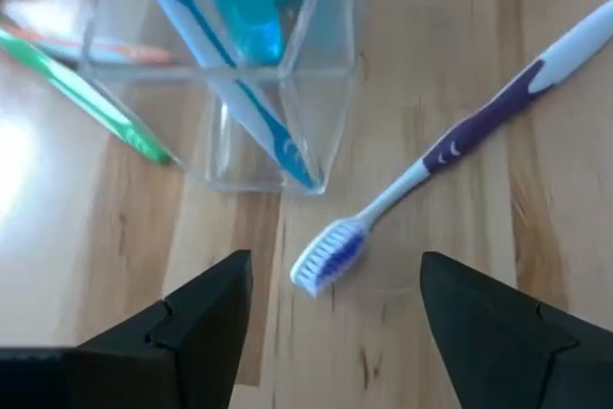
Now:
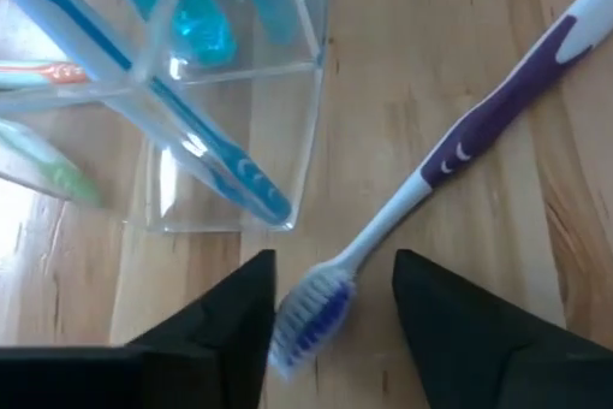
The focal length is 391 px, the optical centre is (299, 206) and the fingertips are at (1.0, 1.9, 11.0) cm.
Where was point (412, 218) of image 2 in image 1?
[414, 193]
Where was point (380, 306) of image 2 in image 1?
[387, 253]
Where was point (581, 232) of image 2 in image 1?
[532, 212]
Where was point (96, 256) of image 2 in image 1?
[159, 205]
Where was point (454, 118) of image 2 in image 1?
[451, 124]
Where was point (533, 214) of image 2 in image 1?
[501, 199]
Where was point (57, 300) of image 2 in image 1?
[122, 238]
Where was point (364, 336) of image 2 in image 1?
[371, 274]
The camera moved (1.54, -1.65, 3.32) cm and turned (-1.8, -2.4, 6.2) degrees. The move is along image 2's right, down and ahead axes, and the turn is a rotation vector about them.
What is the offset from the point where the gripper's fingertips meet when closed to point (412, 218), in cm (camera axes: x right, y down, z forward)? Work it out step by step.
Same point in image 1: (414, 193)
Lens distortion: small
Without the rotation = (414, 193) rotated by (1.8, 2.4, -6.2) degrees = (429, 167)
Shift in y = 167 - 218 = -51 px
Pixels from centre = 167 - 206 = -39 px
Depth = (focal length × move down - pixels from centre × move ahead) / shift = (391 × (-1.65) - (-39) × 3.32) / (-51) = (-645.15 - (-129.48)) / (-51) = -515.67 / (-51) = 10.1 cm
Right of the camera = (x - centre x) × depth / focal length = (412 - 299) × 10.1 / 391 = 2.9 cm
Down from the camera = (y - centre y) × depth / focal length = (218 - 206) × 10.1 / 391 = 0.3 cm
Offset = (right, down, depth) - fingertips = (2.9, 0.3, 10.1) - (1.0, 1.9, 11.0) = (1.9, -1.6, -0.9) cm
Would the fingertips close on that exact spot? maybe
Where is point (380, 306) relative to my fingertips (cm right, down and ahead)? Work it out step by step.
Same point in image 1: (387, 253)
Lens distortion: small
Without the rotation = (387, 253) rotated by (1.8, 2.4, -6.2) degrees = (408, 230)
Shift in y = 230 - 306 = -76 px
Pixels from centre = 230 - 206 = 24 px
Depth = (focal length × move down - pixels from centre × move ahead) / shift = (391 × (-1.65) - 24 × 3.32) / (-76) = (-645.15 - 79.68) / (-76) = -724.83 / (-76) = 9.5 cm
Right of the camera = (x - centre x) × depth / focal length = (380 - 299) × 9.5 / 391 = 2.0 cm
Down from the camera = (y - centre y) × depth / focal length = (306 - 206) × 9.5 / 391 = 2.4 cm
Offset = (right, down, depth) - fingertips = (2.0, 2.4, 9.5) - (1.0, 1.9, 11.0) = (1.0, 0.5, -1.5) cm
Would the fingertips close on that exact spot? yes
